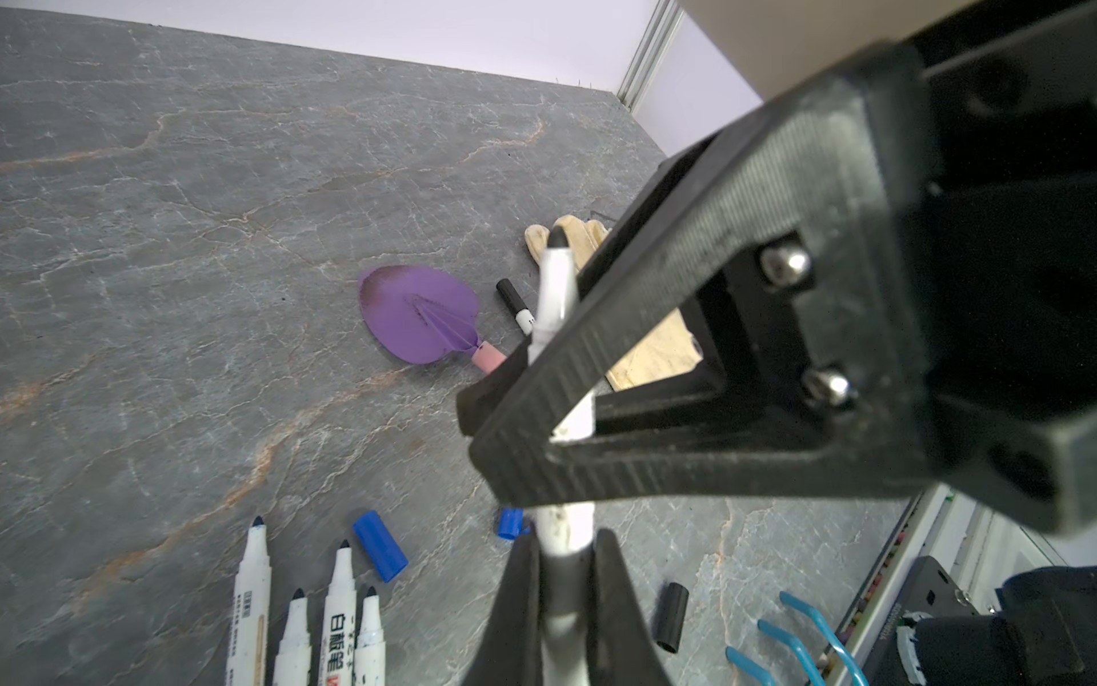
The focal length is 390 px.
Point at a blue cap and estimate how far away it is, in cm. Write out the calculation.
Position in the image: (375, 537)
Endpoints: (361, 517), (397, 573)
Size in pixels = sqrt((397 - 361)**2 + (573 - 517)**2) = 67 px
Real size ~ 3.4 cm
Distance from the camera = focal length * real size / size in pixels = 390 * 3.4 / 67 = 19.8 cm
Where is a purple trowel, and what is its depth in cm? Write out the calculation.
Position in the image: (420, 308)
Endpoints: (426, 363), (438, 270)
Size in pixels = sqrt((438 - 426)**2 + (363 - 270)**2) = 94 px
Real size ~ 7.1 cm
Distance from the camera = focal length * real size / size in pixels = 390 * 7.1 / 94 = 29.5 cm
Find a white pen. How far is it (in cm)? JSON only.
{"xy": [245, 651], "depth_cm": 16.6}
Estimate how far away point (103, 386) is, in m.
0.207
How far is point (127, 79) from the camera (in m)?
0.320
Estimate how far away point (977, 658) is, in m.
0.257
